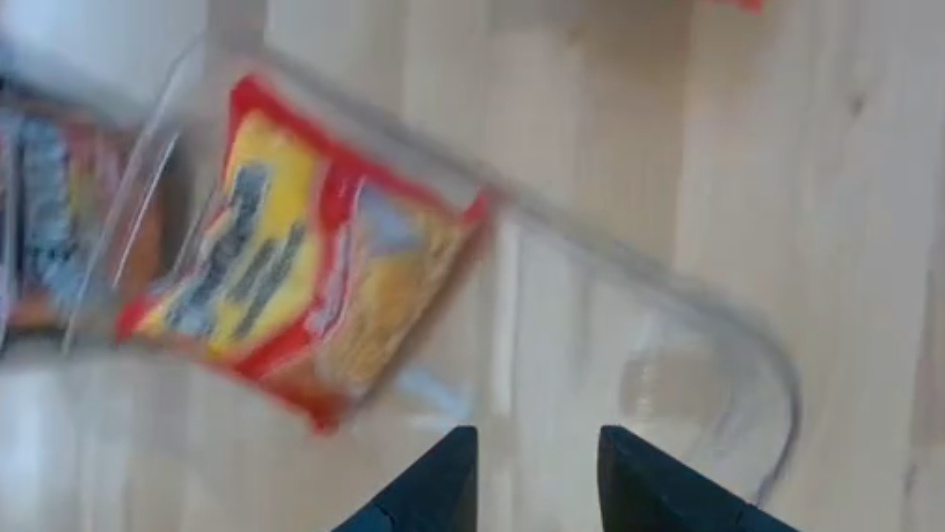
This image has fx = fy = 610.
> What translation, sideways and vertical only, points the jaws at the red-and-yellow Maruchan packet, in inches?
3.2 to the left, 0.1 up
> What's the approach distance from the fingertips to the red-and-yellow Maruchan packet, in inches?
7.6
